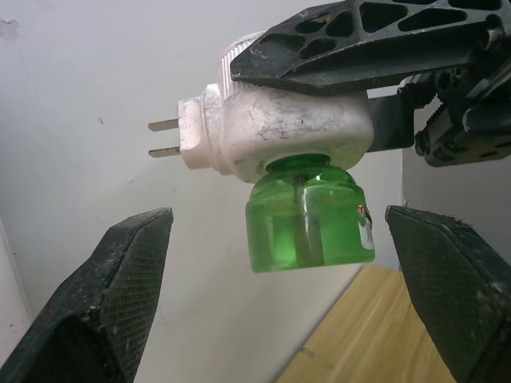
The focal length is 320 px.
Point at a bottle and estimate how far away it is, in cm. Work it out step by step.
Pixel: (310, 212)
Edges: (246, 217), (365, 206)
Size in pixels = sqrt((365 - 246)^2 + (217 - 206)^2) = 120 px
True size: about 4.0 cm
Distance from the camera = focal length * true size / size in pixels = 320 * 4.0 / 120 = 10.7 cm
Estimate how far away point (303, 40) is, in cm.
9.2
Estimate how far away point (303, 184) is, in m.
0.101
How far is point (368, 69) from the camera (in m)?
0.088
